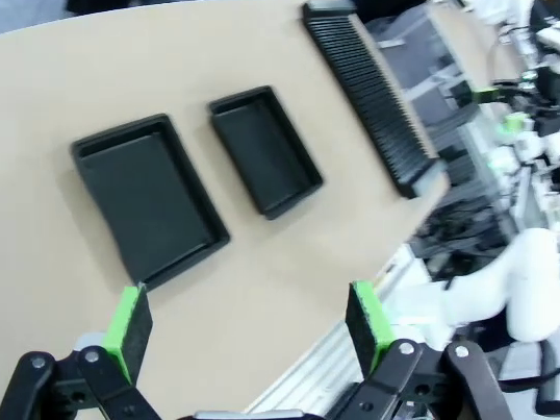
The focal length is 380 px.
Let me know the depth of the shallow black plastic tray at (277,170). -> The shallow black plastic tray at (277,170) sits about 23 inches away.
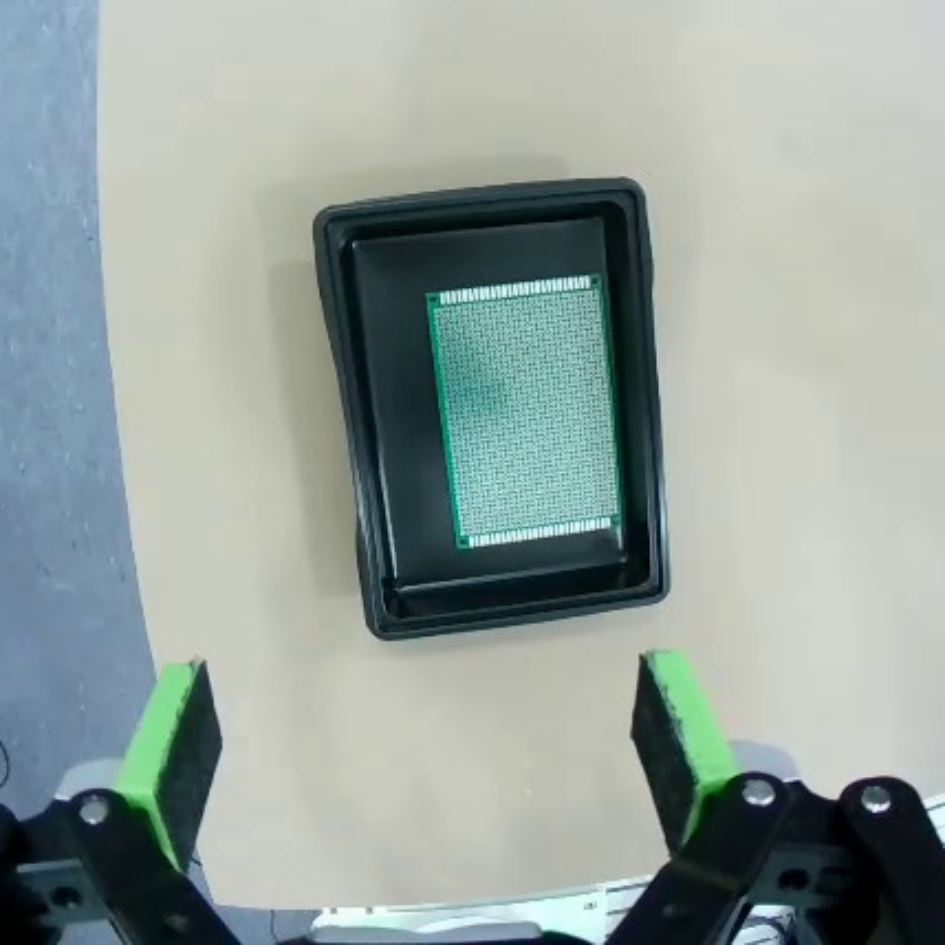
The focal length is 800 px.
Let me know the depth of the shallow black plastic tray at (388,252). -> The shallow black plastic tray at (388,252) sits about 14 inches away.
